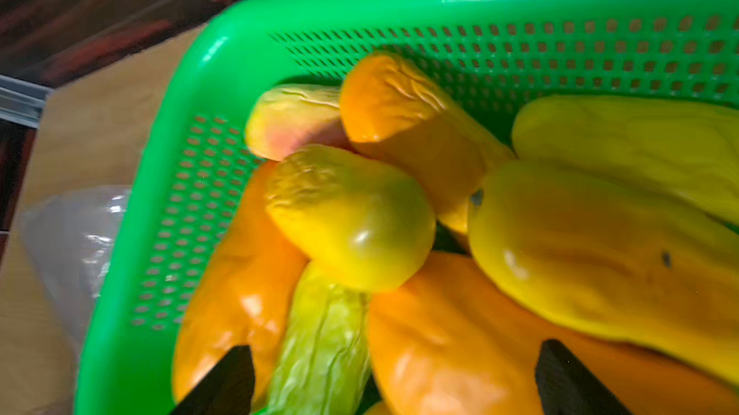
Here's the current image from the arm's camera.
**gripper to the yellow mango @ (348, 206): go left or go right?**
left

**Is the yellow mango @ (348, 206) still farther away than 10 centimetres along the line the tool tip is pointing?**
no

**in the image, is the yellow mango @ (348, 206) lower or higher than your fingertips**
higher

